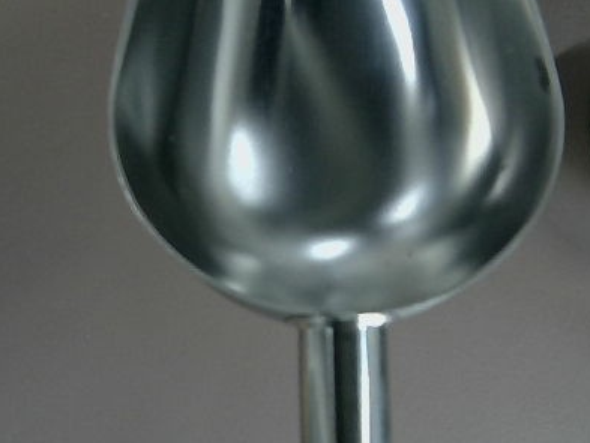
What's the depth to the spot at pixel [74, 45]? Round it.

~0.38 m

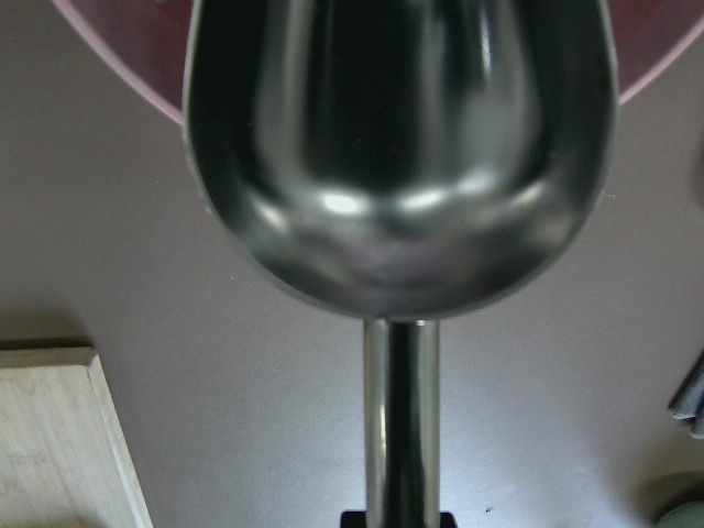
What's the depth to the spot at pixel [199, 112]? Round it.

~0.11 m

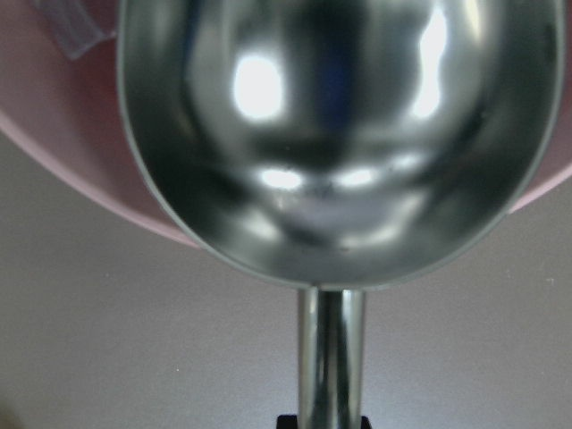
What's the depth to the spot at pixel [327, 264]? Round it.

~0.11 m

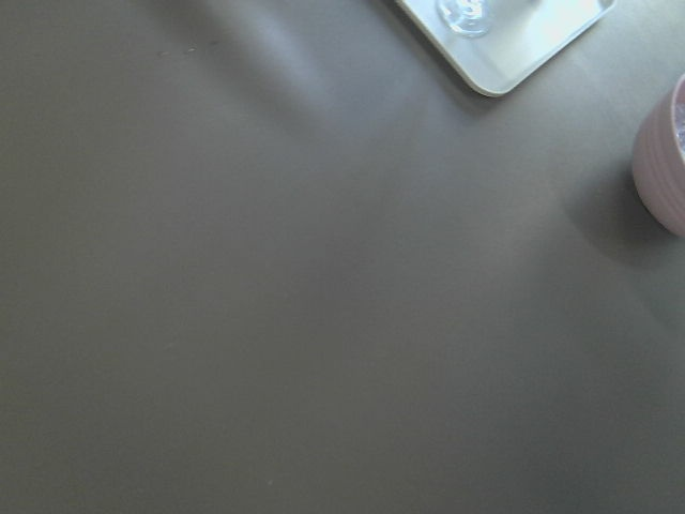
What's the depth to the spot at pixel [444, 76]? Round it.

~0.45 m

